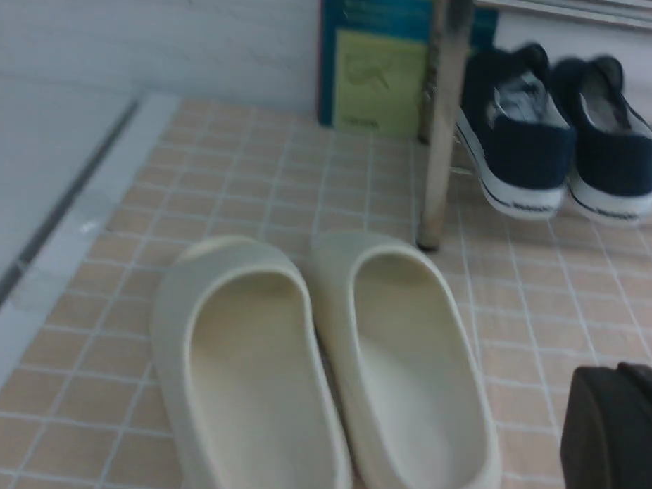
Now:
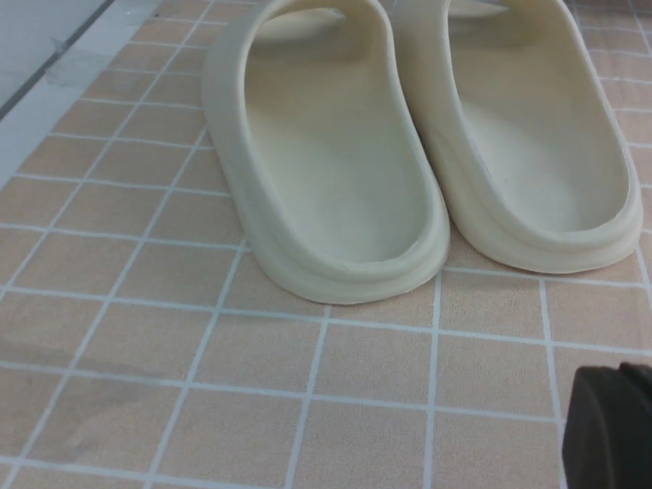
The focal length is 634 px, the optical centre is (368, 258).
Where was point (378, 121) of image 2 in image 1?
[299, 375]
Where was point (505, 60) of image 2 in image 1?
[403, 301]
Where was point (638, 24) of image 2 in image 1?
[511, 250]
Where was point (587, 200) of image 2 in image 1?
[457, 452]
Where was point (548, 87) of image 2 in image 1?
[434, 337]
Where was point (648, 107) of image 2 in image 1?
[513, 341]
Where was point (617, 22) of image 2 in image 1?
[496, 248]
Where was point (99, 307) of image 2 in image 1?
out of view
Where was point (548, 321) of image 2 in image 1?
out of view
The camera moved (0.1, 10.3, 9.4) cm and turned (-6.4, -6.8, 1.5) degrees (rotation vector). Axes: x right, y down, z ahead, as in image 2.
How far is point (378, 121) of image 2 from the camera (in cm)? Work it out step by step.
Match in image 1: (299, 375)
Lens distortion: small
With the camera's turn undone = (299, 375) rotated by (6.4, 6.8, -1.5) degrees = (377, 303)
Disparity in y = 303 - 121 = 182 px
Pixels from centre = 303 - 258 = 45 px
Depth = (focal length * move down - pixels from centre * move ahead) / disparity = (634 * 10.3 - 45 * 9.4) / 182 = (6530.2 - 423) / 182 = 6107.2 / 182 = 33.6 cm
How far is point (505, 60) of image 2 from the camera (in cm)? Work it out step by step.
Match in image 1: (403, 301)
Lens distortion: small
With the camera's turn undone = (403, 301) rotated by (6.4, 6.8, -1.5) degrees = (480, 228)
Disparity in y = 228 - 60 = 168 px
Pixels from centre = 228 - 258 = -30 px
Depth = (focal length * move down - pixels from centre * move ahead) / disparity = (634 * 10.3 - (-30) * 9.4) / 168 = (6530.2 - (-282)) / 168 = 6812.2 / 168 = 40.5 cm
